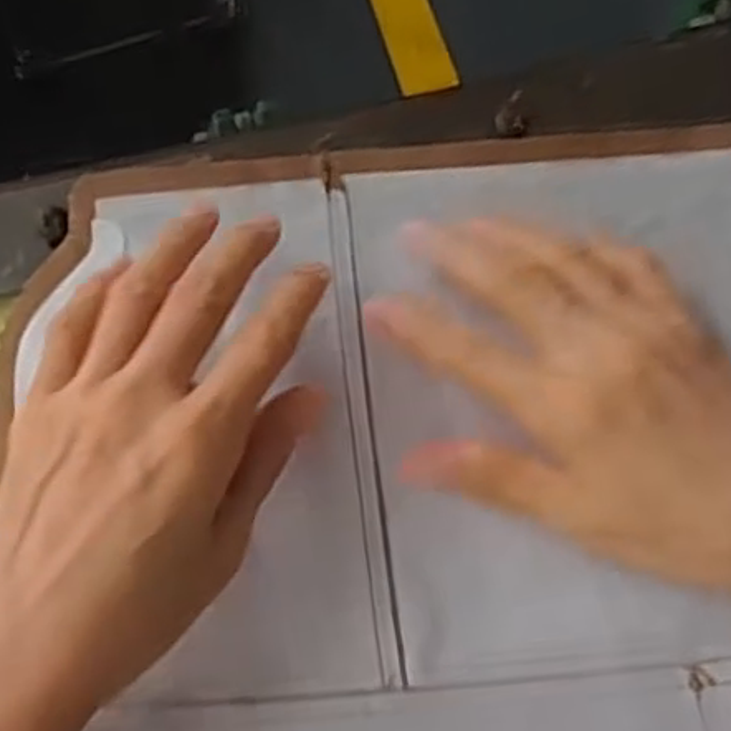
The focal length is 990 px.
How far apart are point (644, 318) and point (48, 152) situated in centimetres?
144.1

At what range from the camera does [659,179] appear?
0.403m

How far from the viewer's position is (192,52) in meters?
1.621

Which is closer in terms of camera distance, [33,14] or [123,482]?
[123,482]

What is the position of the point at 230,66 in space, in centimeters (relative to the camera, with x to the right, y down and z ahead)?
(-22.9, -49.4, 164.7)

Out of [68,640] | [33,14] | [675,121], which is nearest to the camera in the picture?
[68,640]

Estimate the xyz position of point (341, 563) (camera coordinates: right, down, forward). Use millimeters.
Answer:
(-9, 67, 333)

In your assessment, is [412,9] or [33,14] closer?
[33,14]

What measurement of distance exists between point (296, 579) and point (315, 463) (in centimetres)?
4.2

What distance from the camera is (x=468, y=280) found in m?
0.348

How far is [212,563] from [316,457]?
0.080 meters

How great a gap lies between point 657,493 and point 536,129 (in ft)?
0.551

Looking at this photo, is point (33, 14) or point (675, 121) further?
point (33, 14)

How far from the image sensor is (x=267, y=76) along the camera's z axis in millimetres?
1882

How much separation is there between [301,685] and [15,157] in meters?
1.438

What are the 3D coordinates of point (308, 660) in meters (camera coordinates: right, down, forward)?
(-0.019, 0.096, 0.314)

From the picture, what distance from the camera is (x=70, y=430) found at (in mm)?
271

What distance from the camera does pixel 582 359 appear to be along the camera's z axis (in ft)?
1.035

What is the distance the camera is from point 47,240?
367 millimetres

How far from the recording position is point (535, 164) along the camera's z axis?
1.313ft

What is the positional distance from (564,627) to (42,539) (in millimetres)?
169

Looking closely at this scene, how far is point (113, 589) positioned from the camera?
0.253 metres

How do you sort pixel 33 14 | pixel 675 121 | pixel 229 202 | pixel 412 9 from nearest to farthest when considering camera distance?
1. pixel 229 202
2. pixel 675 121
3. pixel 33 14
4. pixel 412 9
